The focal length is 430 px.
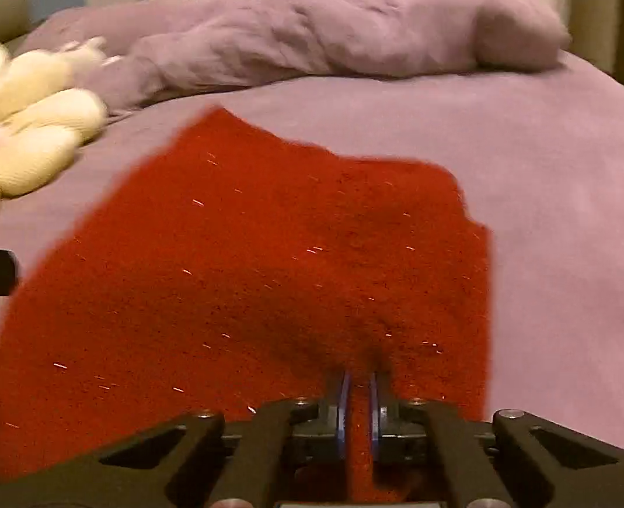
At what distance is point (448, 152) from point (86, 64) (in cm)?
87.1

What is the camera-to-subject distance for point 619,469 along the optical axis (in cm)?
5.4

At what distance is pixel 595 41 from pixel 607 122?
11.358 ft

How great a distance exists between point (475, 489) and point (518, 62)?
86.4 cm

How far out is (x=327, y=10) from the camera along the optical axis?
2.514 ft

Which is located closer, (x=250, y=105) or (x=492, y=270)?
(x=492, y=270)

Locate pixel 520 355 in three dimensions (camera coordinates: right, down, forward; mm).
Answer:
(115, 56, 217)

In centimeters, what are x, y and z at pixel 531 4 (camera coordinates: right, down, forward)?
(40.6, -49.3, 66.2)

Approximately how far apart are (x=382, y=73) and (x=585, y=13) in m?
3.332

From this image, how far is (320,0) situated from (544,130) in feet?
1.791

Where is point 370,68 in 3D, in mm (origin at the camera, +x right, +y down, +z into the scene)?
(103, -350, 761)

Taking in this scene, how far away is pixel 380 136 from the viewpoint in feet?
1.659

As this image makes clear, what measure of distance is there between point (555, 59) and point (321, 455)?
2.962 feet

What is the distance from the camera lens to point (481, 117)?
52.8 cm

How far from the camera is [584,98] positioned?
0.584 m

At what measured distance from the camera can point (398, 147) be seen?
0.473 metres

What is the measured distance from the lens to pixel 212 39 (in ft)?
2.655

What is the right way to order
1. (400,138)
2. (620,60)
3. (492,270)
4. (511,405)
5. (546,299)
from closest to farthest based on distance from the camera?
1. (511,405)
2. (546,299)
3. (492,270)
4. (400,138)
5. (620,60)

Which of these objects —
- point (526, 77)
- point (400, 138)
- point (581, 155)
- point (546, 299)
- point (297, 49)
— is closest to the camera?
point (546, 299)

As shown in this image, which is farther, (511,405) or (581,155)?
(581,155)

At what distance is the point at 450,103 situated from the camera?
58.9cm

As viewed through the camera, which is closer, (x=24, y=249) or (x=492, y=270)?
(x=492, y=270)

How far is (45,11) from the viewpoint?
1.721 metres
